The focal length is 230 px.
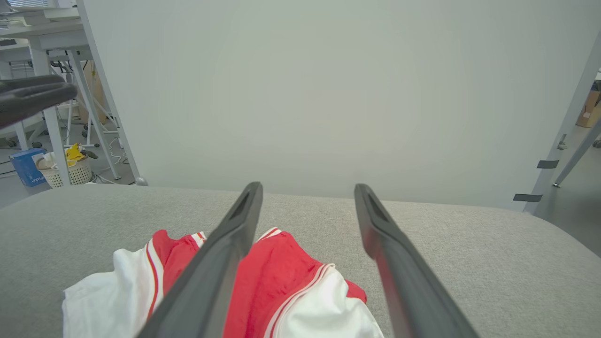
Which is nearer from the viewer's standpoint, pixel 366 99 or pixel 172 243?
pixel 172 243

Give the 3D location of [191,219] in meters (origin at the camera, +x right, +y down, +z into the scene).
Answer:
(-0.175, 0.083, 0.368)

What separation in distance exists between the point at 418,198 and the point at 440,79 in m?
0.301

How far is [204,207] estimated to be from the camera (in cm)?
40.4

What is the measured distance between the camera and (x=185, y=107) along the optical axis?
647 millimetres

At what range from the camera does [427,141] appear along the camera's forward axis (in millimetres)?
547

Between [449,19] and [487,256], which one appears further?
[449,19]

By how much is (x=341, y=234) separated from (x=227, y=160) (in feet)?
1.539

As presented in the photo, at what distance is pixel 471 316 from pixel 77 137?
3.000m

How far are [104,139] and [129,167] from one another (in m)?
0.273

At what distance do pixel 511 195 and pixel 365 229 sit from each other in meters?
0.700

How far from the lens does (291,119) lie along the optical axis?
0.594 m

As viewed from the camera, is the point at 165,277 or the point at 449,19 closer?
the point at 165,277

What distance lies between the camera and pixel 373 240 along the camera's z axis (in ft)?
0.261

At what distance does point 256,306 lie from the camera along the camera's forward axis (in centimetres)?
18.7

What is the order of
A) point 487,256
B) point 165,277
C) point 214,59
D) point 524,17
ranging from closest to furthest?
1. point 165,277
2. point 487,256
3. point 524,17
4. point 214,59

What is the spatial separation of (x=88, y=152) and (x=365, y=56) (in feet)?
5.520

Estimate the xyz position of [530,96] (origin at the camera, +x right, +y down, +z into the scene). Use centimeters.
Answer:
(48.4, -15.2, 46.0)

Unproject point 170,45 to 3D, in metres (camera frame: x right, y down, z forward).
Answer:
(-0.334, -0.316, 0.581)

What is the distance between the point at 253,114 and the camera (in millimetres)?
611

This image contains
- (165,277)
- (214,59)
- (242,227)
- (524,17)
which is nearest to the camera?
(242,227)

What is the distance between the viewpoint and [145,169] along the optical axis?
789mm

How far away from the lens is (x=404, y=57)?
0.480m
